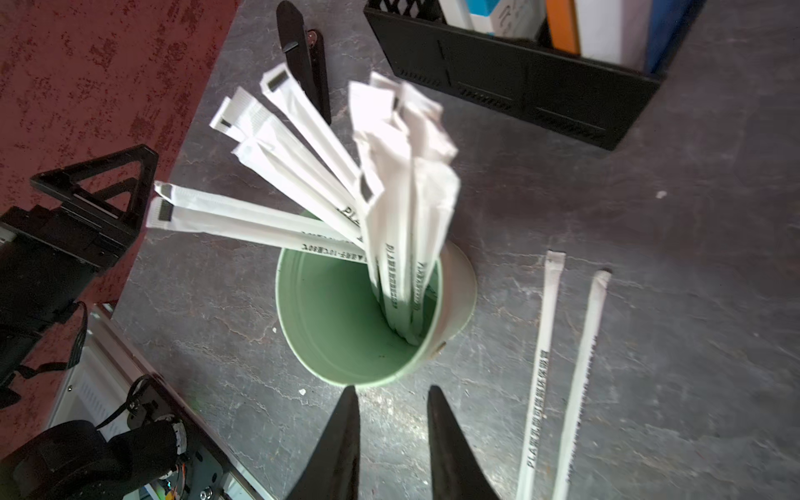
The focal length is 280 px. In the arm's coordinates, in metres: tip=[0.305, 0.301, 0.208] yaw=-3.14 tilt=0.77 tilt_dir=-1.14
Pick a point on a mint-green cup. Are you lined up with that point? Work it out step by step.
Mint-green cup: at (348, 358)
Going straight down, the gripper lands at: (471, 345)
Error right in the picture ≈ -0.063 m
Error up in the picture ≈ 0.000 m
Picture right, in the arm's axes = (cos(yaw), sin(yaw)) = (cos(-3.14), sin(-3.14)) = (-1.000, -0.002)
Picture up, in the arm's axes = (-sin(yaw), cos(yaw)) = (0.002, -1.000)
Move = error right × picture right + error up × picture up = -0.063 × (-1.000, -0.002) + 0.000 × (0.002, -1.000) = (0.063, 0.000) m
Goal = tip + move = (0.305, 0.301) + (0.063, 0.000) = (0.368, 0.301) m
Length of the move = √(0.063² + 0.000²) = 0.063 m
Lined up (within 0.02 m)? 0.063 ≥ 0.02, so no
